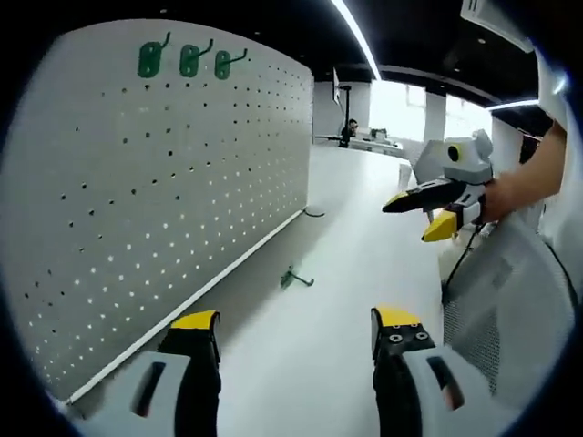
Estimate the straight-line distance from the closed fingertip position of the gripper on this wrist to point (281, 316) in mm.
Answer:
135

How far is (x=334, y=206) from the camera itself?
1.792ft

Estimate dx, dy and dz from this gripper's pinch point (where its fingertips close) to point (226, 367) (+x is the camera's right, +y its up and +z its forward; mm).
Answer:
(-74, -114, 40)

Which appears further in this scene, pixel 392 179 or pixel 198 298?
pixel 392 179

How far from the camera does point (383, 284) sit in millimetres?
281

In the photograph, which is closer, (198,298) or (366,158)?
(198,298)

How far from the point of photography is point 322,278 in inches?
11.86

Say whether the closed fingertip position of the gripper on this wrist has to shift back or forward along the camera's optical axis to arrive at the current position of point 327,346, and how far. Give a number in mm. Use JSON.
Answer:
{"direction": "forward", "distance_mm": 71}

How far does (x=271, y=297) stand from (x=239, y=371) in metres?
0.123

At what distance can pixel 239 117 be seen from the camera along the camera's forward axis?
236mm

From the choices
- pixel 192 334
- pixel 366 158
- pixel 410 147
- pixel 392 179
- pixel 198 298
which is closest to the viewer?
pixel 192 334

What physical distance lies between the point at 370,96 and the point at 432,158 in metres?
4.768

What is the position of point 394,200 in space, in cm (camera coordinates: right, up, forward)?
(14.9, 3.3, 25.7)

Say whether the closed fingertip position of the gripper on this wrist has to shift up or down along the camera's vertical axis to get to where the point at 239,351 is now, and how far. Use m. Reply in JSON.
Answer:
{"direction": "down", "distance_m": 0.103}

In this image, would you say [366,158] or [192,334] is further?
[366,158]

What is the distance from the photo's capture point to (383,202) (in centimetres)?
58.1

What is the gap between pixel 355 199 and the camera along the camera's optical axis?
23.47 inches

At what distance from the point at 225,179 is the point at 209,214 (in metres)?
0.053

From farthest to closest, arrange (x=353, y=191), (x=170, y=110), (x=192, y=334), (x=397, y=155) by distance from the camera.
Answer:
(x=397, y=155), (x=353, y=191), (x=170, y=110), (x=192, y=334)

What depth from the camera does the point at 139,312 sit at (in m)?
0.160

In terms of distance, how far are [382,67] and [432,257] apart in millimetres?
5423

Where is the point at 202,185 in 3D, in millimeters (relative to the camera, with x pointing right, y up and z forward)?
(-115, 47, 220)

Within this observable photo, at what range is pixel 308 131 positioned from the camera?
0.426 metres

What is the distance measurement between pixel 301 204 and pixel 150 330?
0.436m

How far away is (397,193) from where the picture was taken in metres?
0.673

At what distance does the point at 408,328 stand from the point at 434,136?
6.027 metres

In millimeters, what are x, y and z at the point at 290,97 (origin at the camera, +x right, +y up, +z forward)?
(-8, 246, 323)
